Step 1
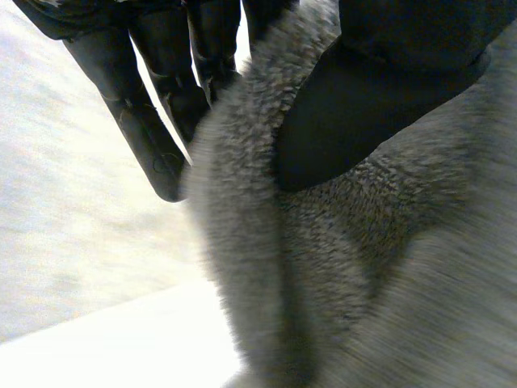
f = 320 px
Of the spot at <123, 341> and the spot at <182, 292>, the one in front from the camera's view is the spot at <123, 341>.
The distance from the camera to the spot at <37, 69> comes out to fifty-four centimetres.
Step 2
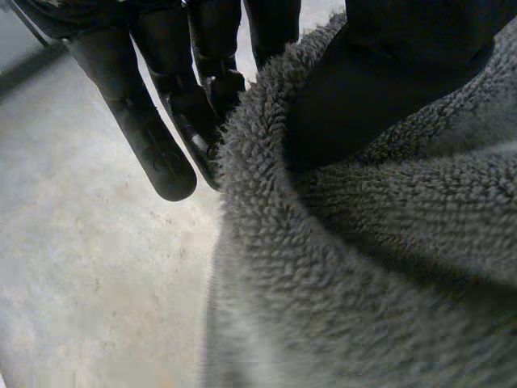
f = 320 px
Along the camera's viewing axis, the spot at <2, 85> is one hundred twenty-one centimetres out.
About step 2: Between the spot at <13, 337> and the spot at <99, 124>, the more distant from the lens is the spot at <99, 124>.
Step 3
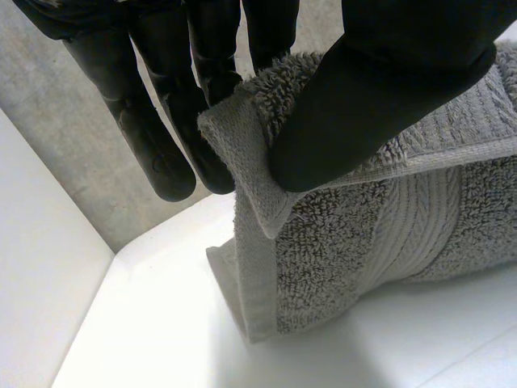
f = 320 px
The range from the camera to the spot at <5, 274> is thirty-five centimetres.
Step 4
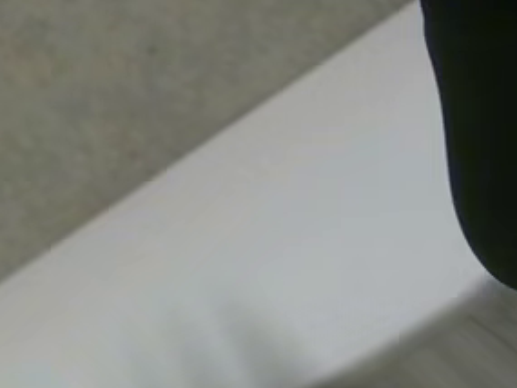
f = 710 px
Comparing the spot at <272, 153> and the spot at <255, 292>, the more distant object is the spot at <272, 153>.
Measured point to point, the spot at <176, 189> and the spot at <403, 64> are twenty-one centimetres apart.
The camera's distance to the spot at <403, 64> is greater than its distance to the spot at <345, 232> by sixteen centimetres.
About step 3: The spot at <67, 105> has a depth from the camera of fifty-seven centimetres.
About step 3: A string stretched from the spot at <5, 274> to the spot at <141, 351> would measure nineteen centimetres.
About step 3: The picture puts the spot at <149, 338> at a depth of thirty-two centimetres.
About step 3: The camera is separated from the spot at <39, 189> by fifty-one centimetres.
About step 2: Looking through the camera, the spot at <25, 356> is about sixty-four centimetres away.
